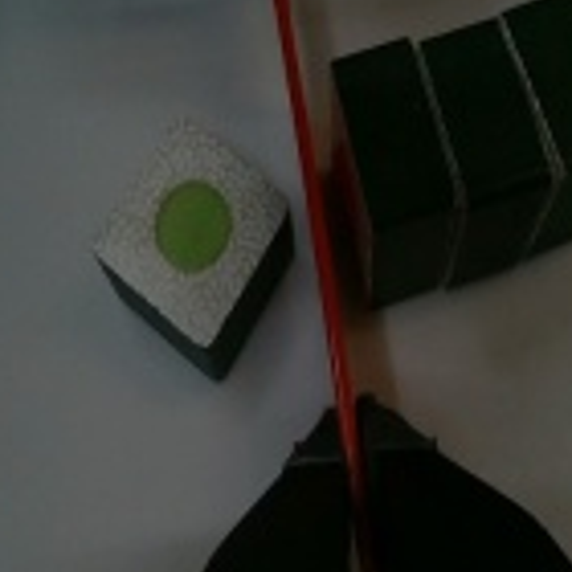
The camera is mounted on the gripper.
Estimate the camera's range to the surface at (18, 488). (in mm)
152 mm.
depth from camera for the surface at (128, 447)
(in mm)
150 mm.
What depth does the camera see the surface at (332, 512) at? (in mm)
95 mm.
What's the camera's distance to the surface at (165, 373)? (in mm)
155 mm.
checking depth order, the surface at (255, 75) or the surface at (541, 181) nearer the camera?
The surface at (541, 181).
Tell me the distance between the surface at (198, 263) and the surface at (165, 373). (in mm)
26 mm.
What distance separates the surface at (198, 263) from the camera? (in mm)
143 mm.
